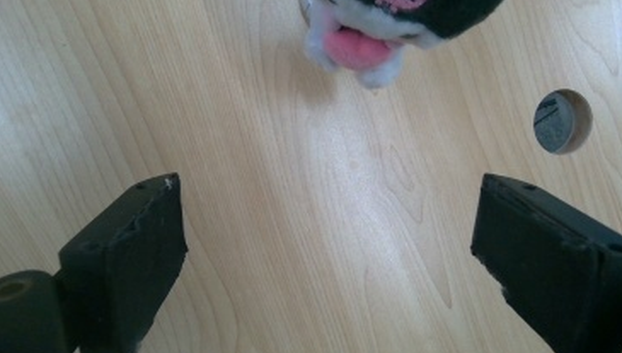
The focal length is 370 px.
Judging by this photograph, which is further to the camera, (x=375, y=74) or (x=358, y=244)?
(x=358, y=244)

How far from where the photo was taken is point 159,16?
0.759ft

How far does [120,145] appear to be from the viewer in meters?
0.24

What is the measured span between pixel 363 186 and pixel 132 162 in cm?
15.8

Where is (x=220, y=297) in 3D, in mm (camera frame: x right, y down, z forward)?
(-63, 85, 258)

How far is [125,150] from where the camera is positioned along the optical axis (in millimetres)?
237

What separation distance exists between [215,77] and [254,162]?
0.06 meters

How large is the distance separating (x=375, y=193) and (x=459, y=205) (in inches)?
2.60

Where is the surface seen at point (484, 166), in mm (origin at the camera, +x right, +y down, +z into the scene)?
(129, -8, 281)

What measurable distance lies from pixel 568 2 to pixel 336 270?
0.855ft

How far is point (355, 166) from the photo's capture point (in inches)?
10.39

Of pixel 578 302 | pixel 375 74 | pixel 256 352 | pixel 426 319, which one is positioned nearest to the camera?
pixel 578 302

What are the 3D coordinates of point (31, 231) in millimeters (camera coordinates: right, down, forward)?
(-182, 35, 232)

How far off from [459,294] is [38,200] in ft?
1.00

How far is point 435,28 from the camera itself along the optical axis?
0.447 ft

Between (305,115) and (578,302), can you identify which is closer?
(578,302)

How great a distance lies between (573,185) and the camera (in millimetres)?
296

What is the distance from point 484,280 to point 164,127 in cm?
26.2

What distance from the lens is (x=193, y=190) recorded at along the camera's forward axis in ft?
0.81

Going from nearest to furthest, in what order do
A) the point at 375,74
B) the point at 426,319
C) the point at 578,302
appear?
the point at 578,302 → the point at 375,74 → the point at 426,319

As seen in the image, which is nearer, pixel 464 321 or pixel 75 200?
pixel 75 200

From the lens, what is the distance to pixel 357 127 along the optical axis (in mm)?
261

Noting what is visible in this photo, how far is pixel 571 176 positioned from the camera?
0.29 metres
